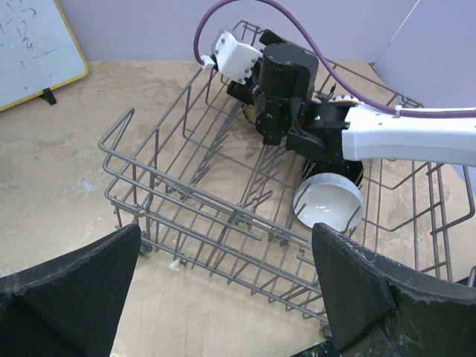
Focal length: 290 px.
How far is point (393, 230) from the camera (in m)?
0.603
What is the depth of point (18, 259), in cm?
41.4
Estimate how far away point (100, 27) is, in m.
0.627
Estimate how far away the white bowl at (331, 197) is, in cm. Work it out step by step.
True size ~ 11.5 cm
Edges: (294, 197), (363, 205)
Size in pixels = sqrt((363 - 294)**2 + (205 - 197)**2) = 69 px
Distance = focal length * true size / size in pixels = 290 * 11.5 / 69 = 48.3 cm
